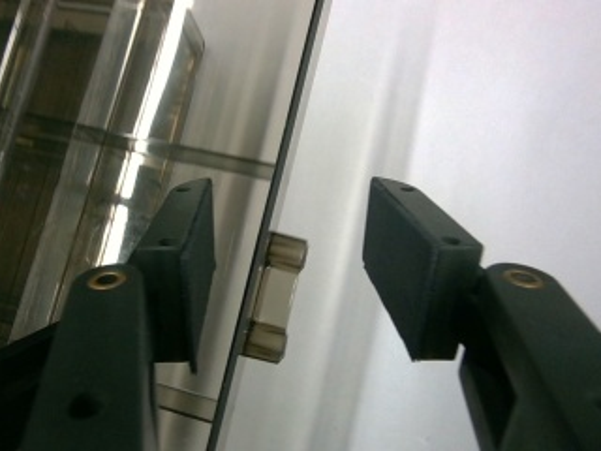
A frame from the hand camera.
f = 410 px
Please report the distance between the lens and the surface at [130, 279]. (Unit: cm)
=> It's 7.3 centimetres away.
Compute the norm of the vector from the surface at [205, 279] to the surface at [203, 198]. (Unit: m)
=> approx 0.021 metres
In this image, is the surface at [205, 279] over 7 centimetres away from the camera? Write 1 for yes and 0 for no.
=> 1
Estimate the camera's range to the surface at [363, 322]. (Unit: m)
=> Depth: 0.192 metres.
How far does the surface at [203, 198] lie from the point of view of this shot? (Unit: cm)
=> 10.2 centimetres.
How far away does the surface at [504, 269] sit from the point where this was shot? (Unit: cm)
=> Depth: 8.0 centimetres.
